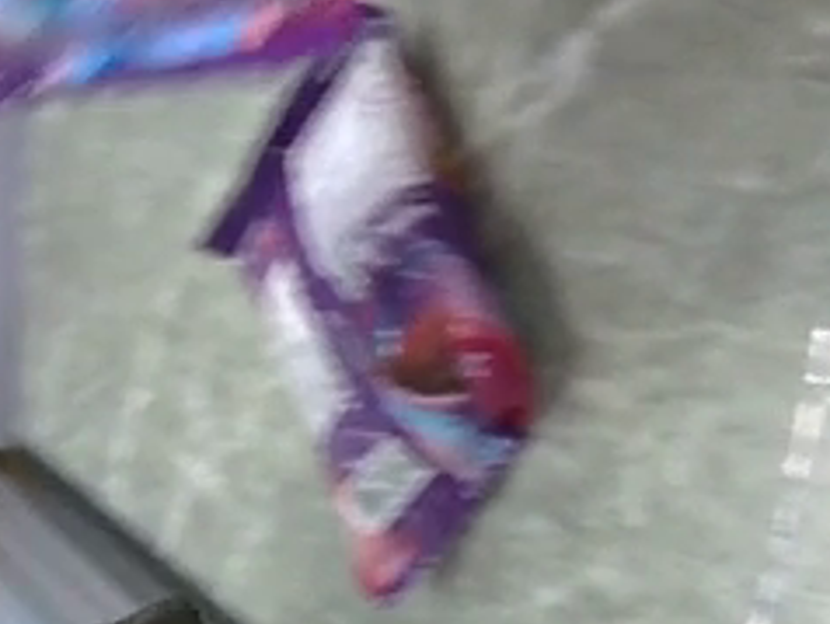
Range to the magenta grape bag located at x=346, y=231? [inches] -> 17.5
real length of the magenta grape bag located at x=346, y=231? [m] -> 0.159
